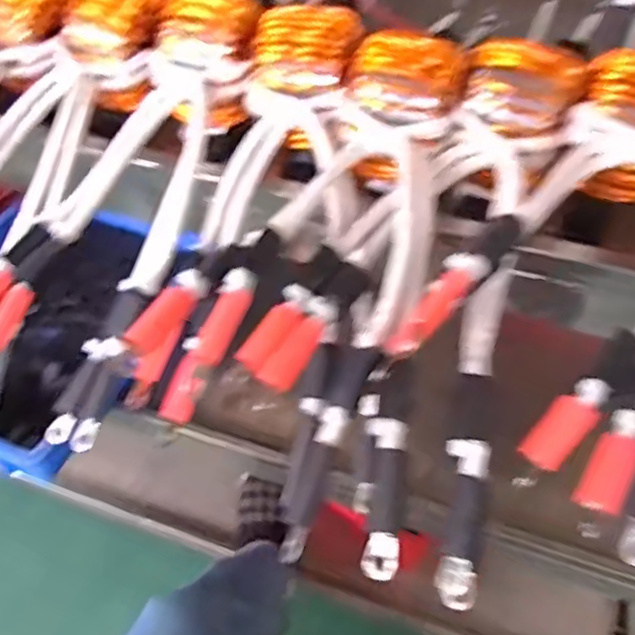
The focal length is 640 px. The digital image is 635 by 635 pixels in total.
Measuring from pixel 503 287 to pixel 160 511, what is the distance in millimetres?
947

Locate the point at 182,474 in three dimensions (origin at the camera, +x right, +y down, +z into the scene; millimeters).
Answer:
(-240, 278, 1116)

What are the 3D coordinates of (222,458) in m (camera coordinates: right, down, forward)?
(-0.168, 0.249, 1.121)

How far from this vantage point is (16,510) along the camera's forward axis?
1208 mm

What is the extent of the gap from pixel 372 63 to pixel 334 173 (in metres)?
0.083

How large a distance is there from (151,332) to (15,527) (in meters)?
1.120

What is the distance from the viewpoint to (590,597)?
104.5 cm

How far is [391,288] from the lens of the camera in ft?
0.969

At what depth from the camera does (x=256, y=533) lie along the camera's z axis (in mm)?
1004

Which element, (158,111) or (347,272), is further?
(158,111)

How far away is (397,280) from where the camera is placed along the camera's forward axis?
298 mm

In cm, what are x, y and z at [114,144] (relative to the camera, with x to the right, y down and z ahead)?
(-12.5, -10.6, 38.8)

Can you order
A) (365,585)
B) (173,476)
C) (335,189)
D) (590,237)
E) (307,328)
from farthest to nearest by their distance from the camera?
1. (173,476)
2. (365,585)
3. (590,237)
4. (335,189)
5. (307,328)

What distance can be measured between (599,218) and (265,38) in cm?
26.1

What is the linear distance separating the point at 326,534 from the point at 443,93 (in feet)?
2.419

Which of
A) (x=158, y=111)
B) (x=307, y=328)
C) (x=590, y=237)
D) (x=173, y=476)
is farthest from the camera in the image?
(x=173, y=476)

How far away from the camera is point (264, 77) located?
0.415 metres

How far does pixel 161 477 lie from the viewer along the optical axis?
111.3 centimetres

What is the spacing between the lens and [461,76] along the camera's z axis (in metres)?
0.388

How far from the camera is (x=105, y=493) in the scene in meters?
1.102

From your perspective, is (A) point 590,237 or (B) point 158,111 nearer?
(B) point 158,111

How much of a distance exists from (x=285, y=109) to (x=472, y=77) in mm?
113

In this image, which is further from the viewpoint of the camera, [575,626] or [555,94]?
[575,626]
